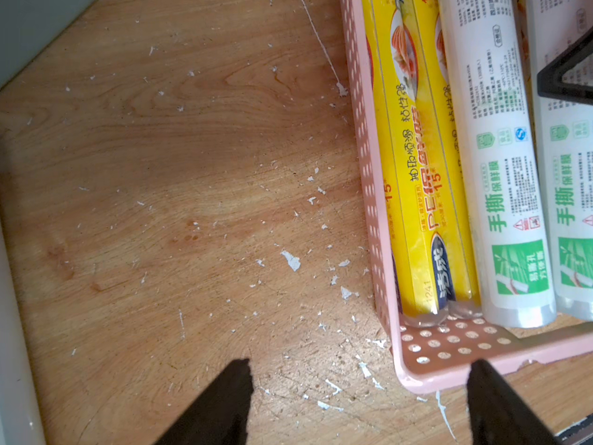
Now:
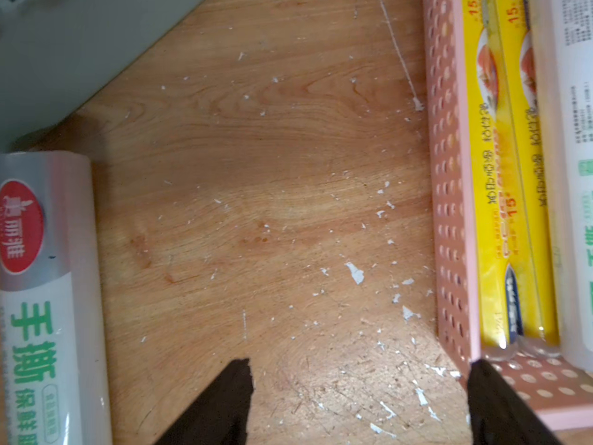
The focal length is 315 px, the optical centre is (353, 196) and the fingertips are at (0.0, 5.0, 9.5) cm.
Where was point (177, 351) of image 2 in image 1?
[112, 359]
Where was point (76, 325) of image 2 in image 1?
out of view
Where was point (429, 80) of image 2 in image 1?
[349, 64]
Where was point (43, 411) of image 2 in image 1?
out of view
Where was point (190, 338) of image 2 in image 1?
[124, 345]
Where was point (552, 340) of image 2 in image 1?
[476, 301]
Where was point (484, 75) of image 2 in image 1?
[399, 56]
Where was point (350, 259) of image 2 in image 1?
[285, 247]
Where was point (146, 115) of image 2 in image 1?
[51, 119]
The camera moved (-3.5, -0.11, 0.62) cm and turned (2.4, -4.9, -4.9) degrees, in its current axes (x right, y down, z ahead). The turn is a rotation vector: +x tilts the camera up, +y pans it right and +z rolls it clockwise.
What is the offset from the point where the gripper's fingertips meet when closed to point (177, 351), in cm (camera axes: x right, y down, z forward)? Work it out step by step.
Match in image 1: (112, 359)
Lens distortion: small
Corrected for the turn = (112, 359) rotated by (-2.4, 4.9, 4.9) degrees = (135, 346)
Shift in x = 135 - 177 = -42 px
Pixels from centre = 135 - 353 = -218 px
Depth = (focal length * move right - pixels from centre * move ahead) / shift = (315 * (-3.5) - (-218) * 0.62) / (-42) = (-1102.5 - (-135.16)) / (-42) = -967.34 / (-42) = 23.0 cm
Right of the camera ≈ -12.9 cm
Down from the camera ≈ 10.6 cm
Offset = (right, down, depth) - fingertips = (-12.9, 10.6, 23.0) - (0.0, 5.0, 9.5) = (-12.9, 5.6, 13.5) cm
Between the fingers? no
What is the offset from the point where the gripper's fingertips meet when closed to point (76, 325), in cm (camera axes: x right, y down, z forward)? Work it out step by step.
Match in image 1: out of view, so can't triangulate
Depth by eye ≈ 20.0 cm
Right of the camera ≈ -17.7 cm
Down from the camera ≈ 7.7 cm
Offset = (right, down, depth) - fingertips = (-17.7, 7.7, 20.0) - (0.0, 5.0, 9.5) = (-17.7, 2.7, 10.5) cm
Between the fingers? no
